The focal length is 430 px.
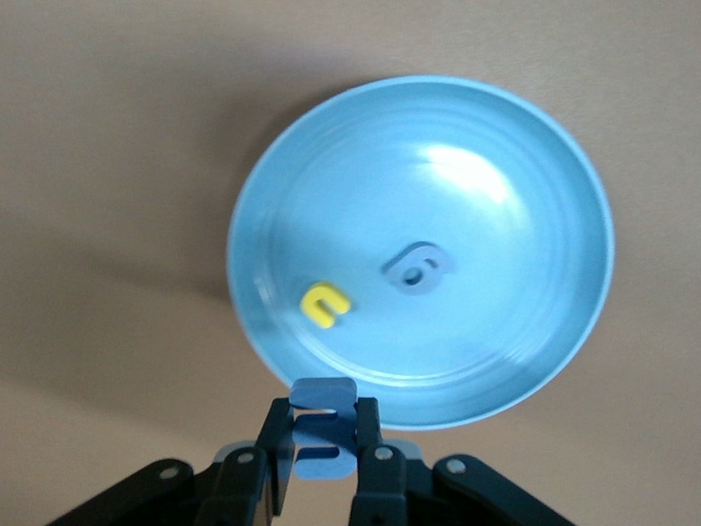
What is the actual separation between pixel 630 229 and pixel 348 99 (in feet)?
0.551

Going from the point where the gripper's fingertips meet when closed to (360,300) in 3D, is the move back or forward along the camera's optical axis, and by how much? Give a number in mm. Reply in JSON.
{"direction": "forward", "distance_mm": 83}

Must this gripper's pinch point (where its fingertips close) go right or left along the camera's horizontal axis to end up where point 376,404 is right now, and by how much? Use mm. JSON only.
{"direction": "right", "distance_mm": 19}

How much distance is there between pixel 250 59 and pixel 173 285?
0.452 ft

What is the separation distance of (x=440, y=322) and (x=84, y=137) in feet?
0.735

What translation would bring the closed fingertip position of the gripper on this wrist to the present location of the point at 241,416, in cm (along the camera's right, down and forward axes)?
(-6.6, 4.6, 13.0)

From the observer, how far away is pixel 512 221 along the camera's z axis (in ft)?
0.739

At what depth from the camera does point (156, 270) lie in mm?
256

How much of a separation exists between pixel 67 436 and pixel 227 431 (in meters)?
0.123

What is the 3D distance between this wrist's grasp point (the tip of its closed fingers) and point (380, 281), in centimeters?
9.7

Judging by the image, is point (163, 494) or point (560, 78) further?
point (560, 78)

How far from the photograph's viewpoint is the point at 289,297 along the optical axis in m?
0.246

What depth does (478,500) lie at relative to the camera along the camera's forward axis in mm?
96

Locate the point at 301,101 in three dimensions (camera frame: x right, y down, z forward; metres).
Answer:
(-0.026, -0.083, 0.216)

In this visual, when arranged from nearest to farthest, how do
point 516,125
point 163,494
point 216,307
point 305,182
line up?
1. point 163,494
2. point 516,125
3. point 305,182
4. point 216,307

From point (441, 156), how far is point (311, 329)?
0.123m

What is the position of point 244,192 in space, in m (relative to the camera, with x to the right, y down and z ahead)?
(-0.053, -0.036, 0.209)

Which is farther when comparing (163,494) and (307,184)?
(307,184)

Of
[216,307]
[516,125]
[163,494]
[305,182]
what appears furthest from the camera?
[216,307]

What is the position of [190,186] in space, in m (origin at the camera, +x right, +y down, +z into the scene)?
(-0.091, -0.043, 0.235)

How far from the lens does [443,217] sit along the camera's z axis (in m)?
0.227

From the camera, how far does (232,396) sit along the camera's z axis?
28.7cm

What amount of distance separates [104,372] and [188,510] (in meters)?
0.223

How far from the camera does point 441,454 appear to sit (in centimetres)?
29.5

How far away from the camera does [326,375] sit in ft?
0.847

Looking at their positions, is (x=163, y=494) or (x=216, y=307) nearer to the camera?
(x=163, y=494)

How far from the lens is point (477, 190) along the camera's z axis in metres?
0.220
